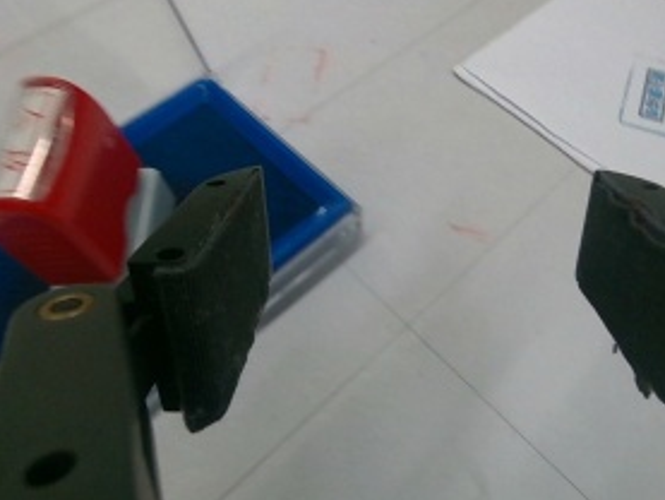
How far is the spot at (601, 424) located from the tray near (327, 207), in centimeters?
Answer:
10.7 cm
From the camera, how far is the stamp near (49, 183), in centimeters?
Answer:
13.2 cm
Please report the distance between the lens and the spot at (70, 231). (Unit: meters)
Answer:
0.135 m
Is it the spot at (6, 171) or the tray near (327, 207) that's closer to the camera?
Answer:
the spot at (6, 171)
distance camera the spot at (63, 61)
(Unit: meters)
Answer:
0.242 m
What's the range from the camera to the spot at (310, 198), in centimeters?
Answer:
17.6 cm
